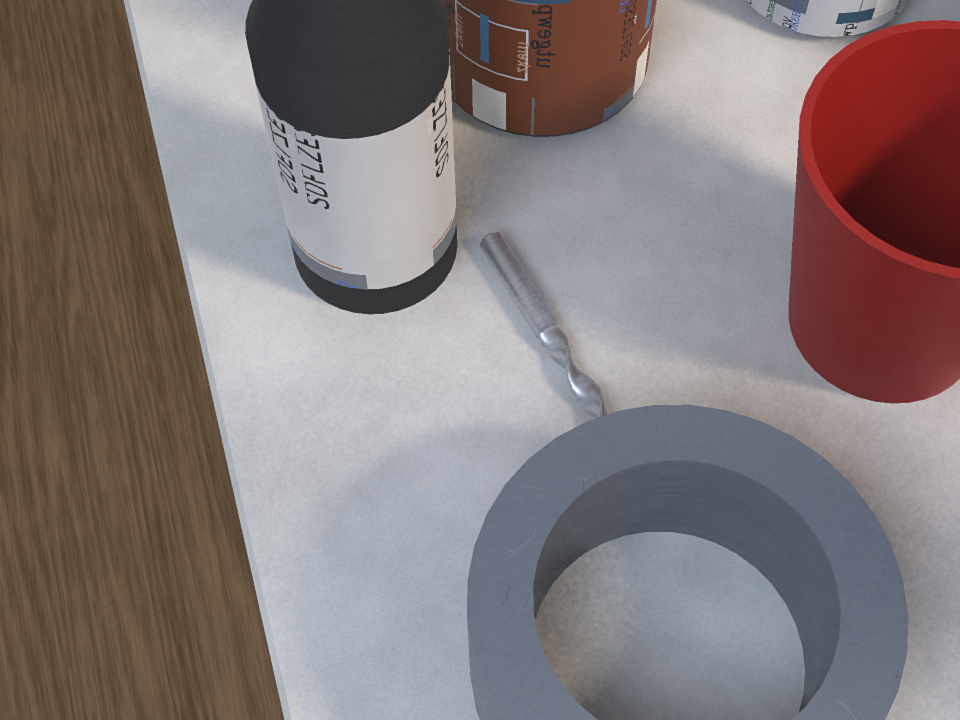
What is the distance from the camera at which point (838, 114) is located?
16.12 inches

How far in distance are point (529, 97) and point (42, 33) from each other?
128.1cm

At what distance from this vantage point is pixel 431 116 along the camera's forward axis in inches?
15.41

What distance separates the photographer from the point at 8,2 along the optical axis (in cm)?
164.0

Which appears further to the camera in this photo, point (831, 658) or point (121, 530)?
point (121, 530)

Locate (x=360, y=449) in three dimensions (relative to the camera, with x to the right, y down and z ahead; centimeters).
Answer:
(-3.6, 2.7, 43.6)

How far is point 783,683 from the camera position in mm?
400

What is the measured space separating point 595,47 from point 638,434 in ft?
0.446

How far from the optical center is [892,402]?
44.1cm

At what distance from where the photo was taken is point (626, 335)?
45.5 centimetres

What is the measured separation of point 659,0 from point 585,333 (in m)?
0.141

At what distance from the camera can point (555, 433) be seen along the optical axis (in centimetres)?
43.8

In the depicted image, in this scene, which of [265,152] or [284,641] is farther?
[265,152]

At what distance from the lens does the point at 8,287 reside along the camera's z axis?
1.455 metres

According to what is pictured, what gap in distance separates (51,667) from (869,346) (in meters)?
1.016

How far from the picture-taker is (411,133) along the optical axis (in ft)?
1.276

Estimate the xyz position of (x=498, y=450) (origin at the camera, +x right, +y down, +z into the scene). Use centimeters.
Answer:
(0.6, 2.7, 43.6)

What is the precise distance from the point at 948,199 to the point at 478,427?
6.24 inches

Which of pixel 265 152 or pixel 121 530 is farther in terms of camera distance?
pixel 121 530

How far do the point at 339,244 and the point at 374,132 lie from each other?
0.177 feet

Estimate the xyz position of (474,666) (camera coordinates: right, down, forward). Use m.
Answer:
(-0.001, 0.076, 0.363)

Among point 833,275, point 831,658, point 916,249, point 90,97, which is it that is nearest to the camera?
point 831,658

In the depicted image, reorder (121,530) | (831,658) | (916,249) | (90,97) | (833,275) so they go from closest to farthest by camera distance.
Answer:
(831,658) < (833,275) < (916,249) < (121,530) < (90,97)
